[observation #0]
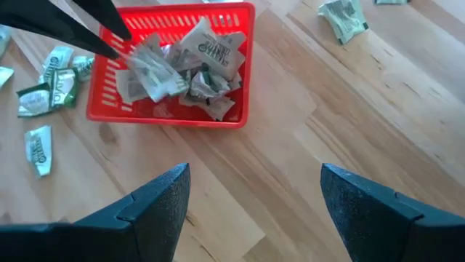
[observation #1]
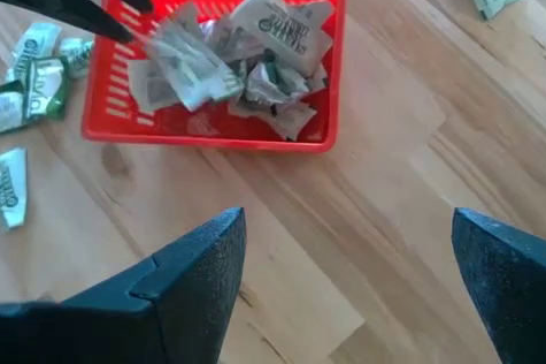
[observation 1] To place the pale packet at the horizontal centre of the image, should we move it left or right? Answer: Right.
